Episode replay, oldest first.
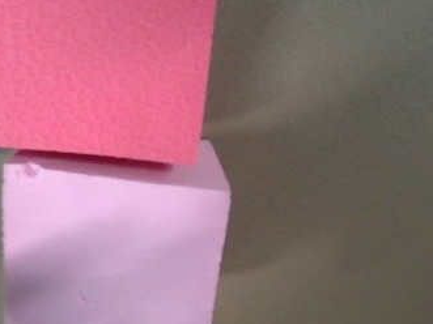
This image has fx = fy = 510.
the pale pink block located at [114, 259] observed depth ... 143 mm
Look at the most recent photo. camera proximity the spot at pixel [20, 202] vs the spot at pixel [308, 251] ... the spot at pixel [20, 202]
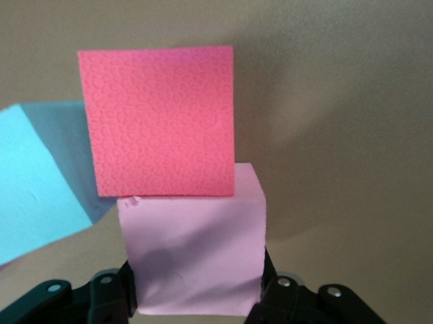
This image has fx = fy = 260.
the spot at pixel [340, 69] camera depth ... 152 mm
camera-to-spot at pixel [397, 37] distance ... 147 mm
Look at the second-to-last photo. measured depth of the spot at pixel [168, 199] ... 139 mm
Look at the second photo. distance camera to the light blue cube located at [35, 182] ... 114 mm
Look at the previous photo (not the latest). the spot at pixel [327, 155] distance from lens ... 206 mm
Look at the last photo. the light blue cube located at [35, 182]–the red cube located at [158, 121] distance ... 63 mm
